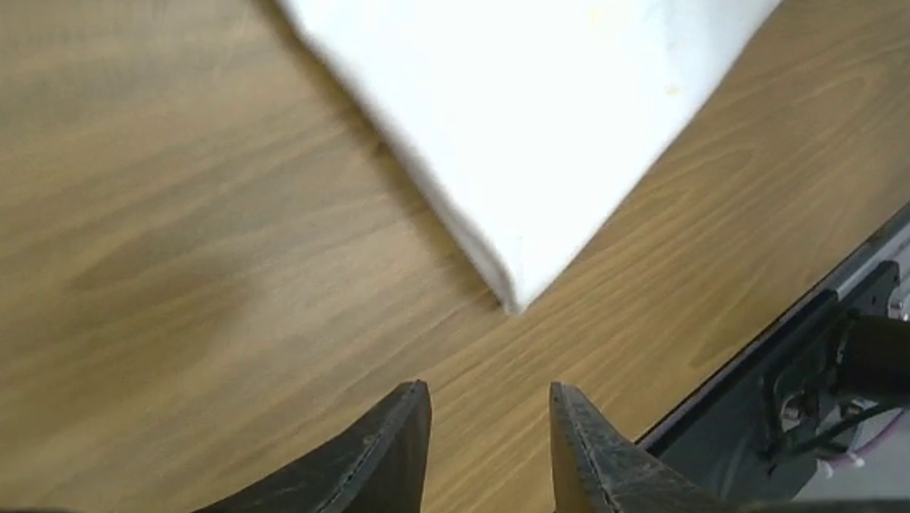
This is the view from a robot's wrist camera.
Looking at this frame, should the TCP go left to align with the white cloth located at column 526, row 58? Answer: No.
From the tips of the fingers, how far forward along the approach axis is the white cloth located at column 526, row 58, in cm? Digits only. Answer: 14.8
